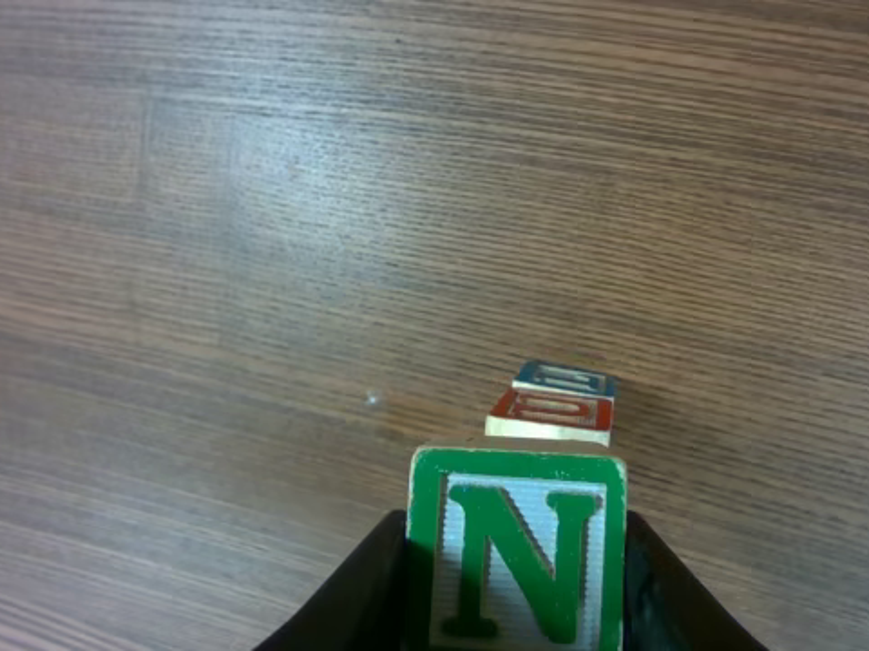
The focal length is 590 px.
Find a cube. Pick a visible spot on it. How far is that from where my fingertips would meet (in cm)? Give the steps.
Where the fingertips would meet: at (512, 539), depth ≈ 9.5 cm
Cube: at (516, 512), depth ≈ 8.3 cm
Forward = object depth - fingertip depth = 8.3 - 9.5 = -1.2 cm
Right of the fingertips ≈ 0.1 cm
Down from the fingertips ≈ -0.8 cm
Straight-line distance = √(forward² + right² + down²) = √((-1.2)² + 0.1² + (-0.8)²) = 1.4 cm
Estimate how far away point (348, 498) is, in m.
0.219
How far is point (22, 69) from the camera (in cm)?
22.4
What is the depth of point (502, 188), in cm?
19.7
